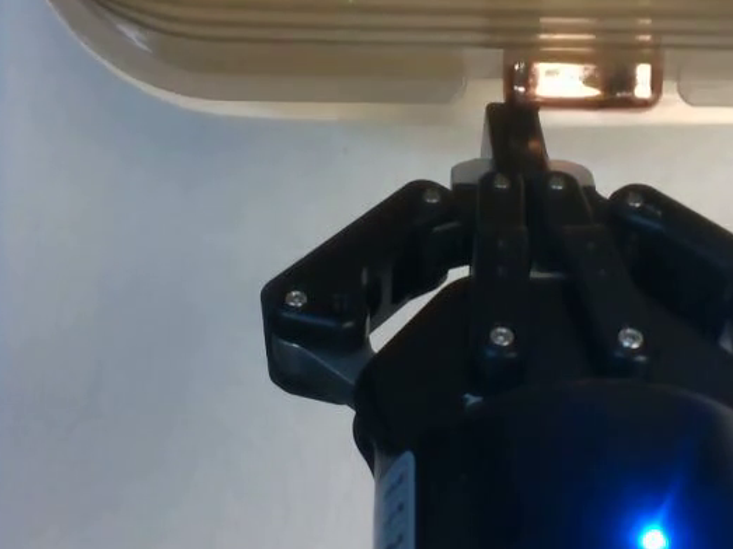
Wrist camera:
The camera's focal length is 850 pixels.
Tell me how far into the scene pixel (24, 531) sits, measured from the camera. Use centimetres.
Somewhere near 55.3 cm.
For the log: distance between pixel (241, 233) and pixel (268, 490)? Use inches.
It comes to 6.6 in.
